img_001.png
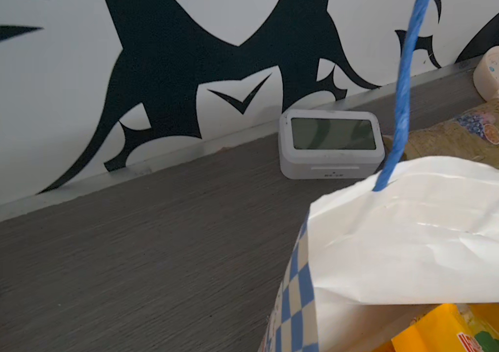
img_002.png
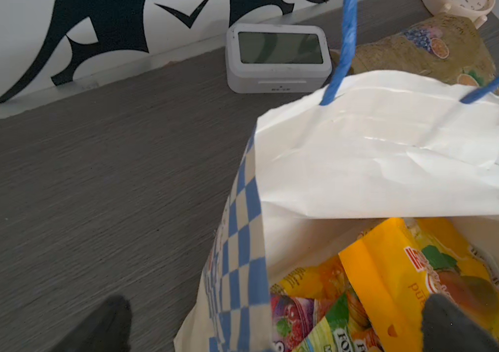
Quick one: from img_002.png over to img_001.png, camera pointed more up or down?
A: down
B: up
B: up
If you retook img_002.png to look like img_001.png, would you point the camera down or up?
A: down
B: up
B: up
